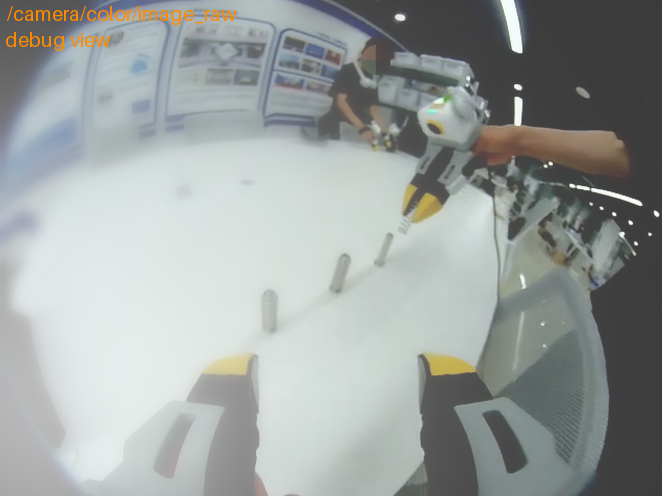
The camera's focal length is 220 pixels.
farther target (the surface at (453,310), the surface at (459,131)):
the surface at (453,310)
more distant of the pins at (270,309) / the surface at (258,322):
the surface at (258,322)
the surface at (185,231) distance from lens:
31.7cm
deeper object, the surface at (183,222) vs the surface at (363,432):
the surface at (183,222)
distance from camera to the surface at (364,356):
21.8cm
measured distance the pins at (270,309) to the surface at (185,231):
24.2cm
